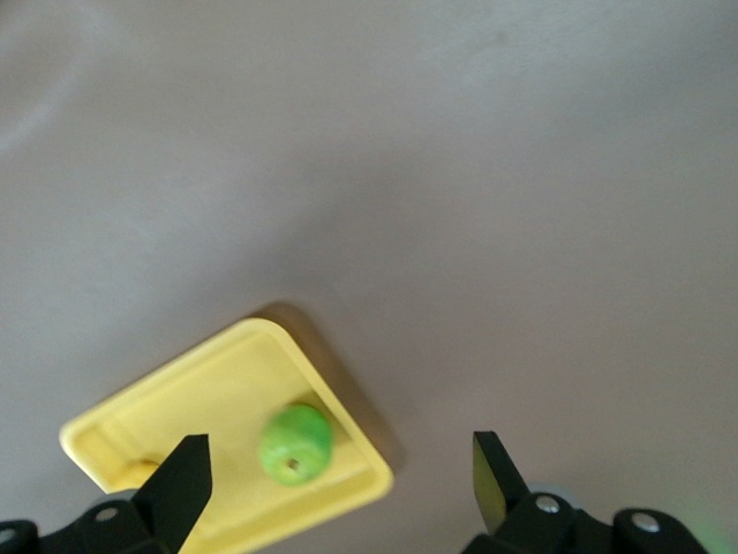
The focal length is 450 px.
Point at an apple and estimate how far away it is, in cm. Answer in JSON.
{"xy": [295, 444], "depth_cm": 45.8}
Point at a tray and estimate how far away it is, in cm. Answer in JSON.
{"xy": [173, 387], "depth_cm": 52.0}
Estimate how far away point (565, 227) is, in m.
0.42
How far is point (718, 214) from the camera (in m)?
0.41
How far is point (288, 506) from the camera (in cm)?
57.0
